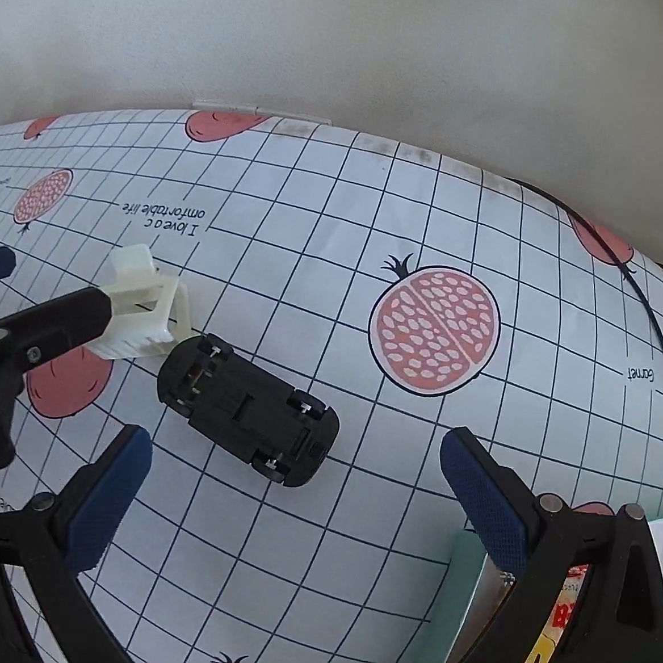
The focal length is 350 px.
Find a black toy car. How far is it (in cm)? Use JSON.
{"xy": [247, 412], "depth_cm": 12.5}
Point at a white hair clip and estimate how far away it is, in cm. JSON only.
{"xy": [141, 311], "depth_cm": 14.4}
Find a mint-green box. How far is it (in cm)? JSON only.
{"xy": [468, 565], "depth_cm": 9.5}
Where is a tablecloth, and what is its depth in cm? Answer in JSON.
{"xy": [399, 198], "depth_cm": 18.8}
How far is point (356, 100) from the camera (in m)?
0.26
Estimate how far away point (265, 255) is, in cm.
18.2
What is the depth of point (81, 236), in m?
0.21
